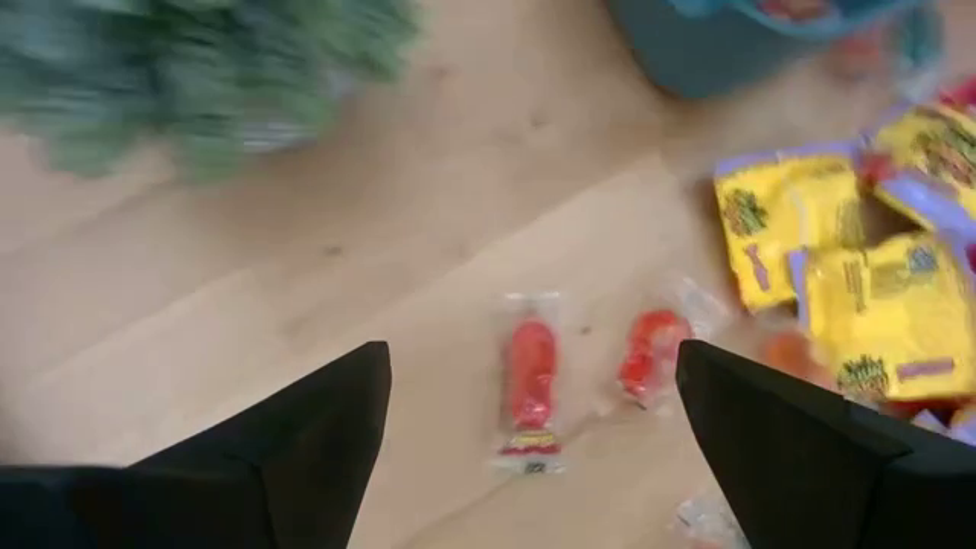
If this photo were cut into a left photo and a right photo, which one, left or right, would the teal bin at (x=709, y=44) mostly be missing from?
Left.
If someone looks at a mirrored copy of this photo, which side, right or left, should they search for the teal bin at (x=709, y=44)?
Left.
